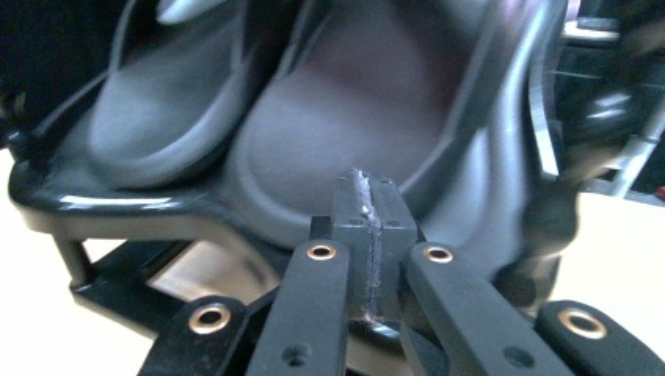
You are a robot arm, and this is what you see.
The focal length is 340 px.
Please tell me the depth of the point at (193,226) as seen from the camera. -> It's 15.0 centimeters away.
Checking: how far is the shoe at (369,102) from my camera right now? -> Estimated at 17.6 centimeters.
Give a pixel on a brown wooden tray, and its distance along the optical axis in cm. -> I don't see a brown wooden tray.
